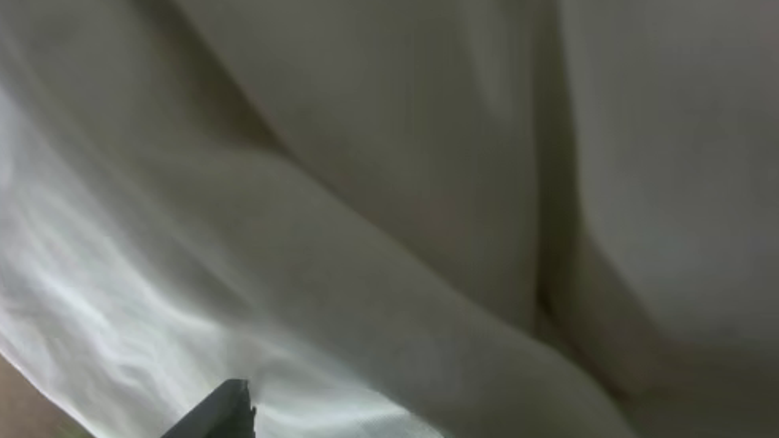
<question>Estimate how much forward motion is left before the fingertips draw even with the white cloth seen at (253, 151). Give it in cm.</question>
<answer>3.3</answer>
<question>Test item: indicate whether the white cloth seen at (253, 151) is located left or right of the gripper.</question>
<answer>left</answer>
